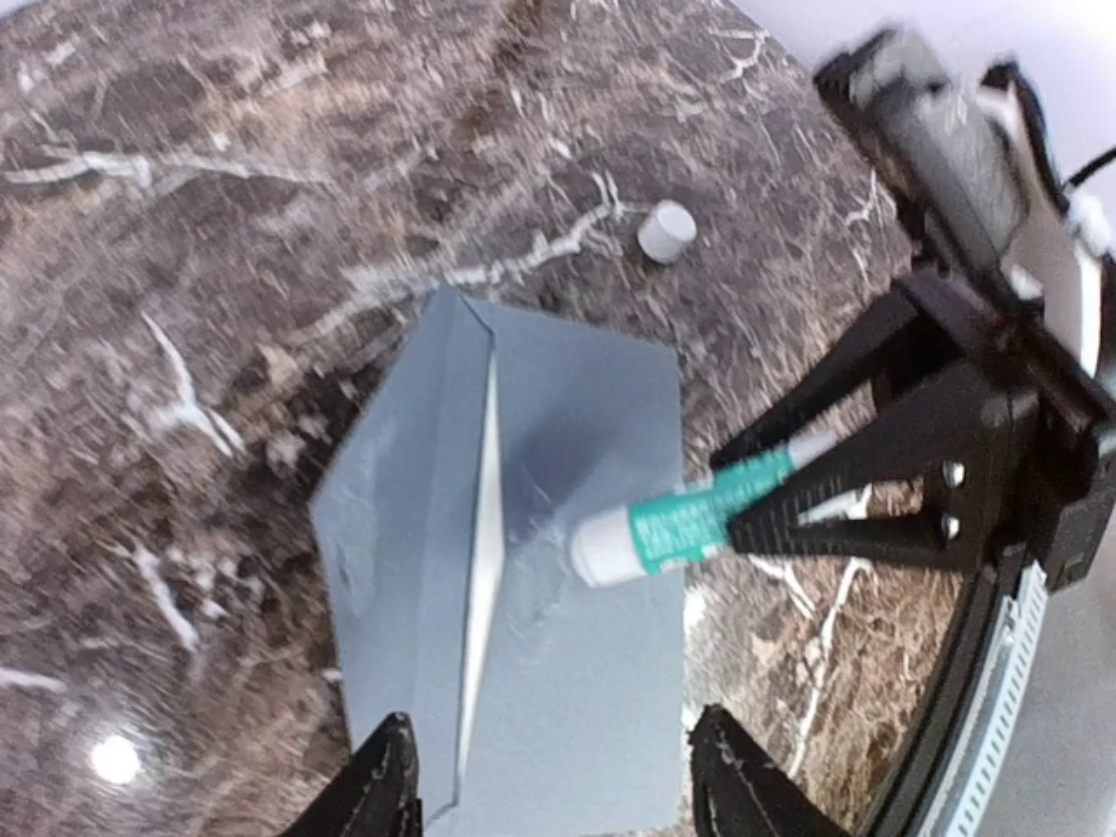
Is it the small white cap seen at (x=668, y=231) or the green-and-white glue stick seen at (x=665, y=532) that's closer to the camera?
The green-and-white glue stick
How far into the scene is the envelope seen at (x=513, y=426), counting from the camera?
Approx. 245mm
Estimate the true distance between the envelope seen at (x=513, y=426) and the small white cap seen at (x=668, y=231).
Approx. 133mm
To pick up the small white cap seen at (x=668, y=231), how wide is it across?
Approx. 25mm
